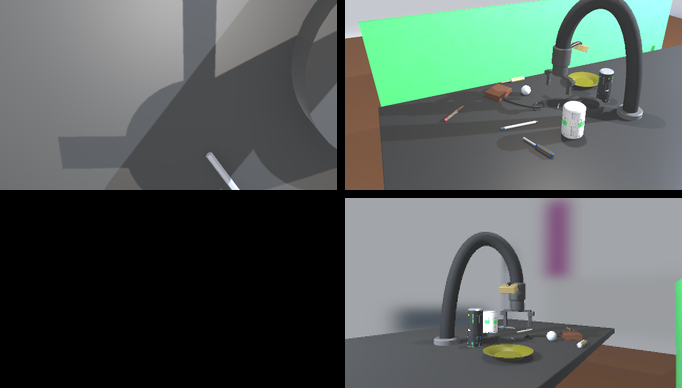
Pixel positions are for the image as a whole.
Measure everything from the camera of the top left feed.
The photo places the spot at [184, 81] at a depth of 8.0 inches.
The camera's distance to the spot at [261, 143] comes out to 8.5 inches.
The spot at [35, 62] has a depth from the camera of 8.0 inches.
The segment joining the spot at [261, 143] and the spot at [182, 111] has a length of 2.1 inches.
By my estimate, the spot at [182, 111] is 8.3 inches from the camera.
